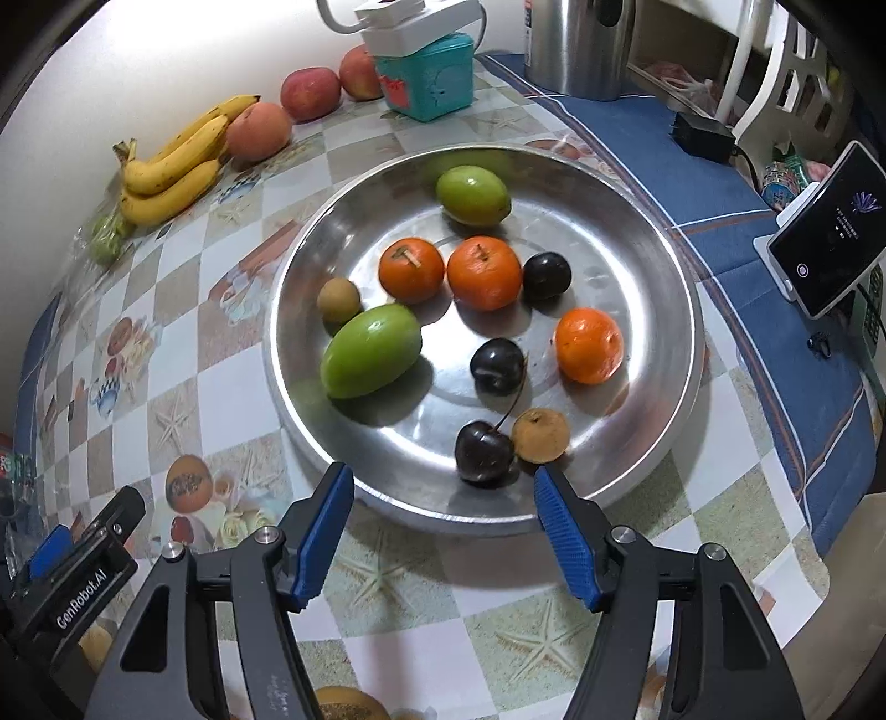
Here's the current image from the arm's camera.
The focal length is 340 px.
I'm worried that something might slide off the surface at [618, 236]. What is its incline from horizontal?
54°
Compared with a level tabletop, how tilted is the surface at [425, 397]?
2°
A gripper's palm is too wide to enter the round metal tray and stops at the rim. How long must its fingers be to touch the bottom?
1.2 in
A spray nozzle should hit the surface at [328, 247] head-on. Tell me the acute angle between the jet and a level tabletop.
34°
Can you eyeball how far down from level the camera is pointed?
68°
